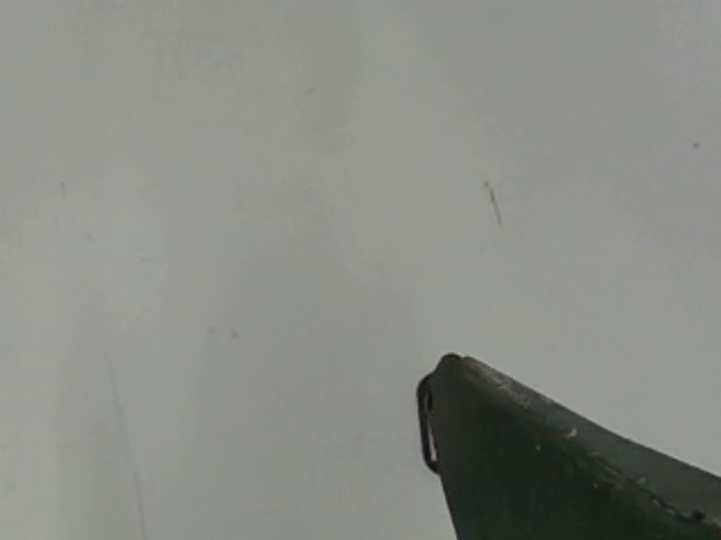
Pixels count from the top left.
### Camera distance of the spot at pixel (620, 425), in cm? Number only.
42.7

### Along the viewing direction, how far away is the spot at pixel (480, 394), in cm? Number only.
13.5

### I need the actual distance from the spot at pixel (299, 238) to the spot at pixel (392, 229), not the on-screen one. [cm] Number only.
4.6

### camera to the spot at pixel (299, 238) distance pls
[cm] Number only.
49.8

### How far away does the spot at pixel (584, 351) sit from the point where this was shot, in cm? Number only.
44.6

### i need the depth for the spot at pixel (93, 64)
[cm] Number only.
58.5

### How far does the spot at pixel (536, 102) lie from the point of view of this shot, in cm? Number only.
51.1

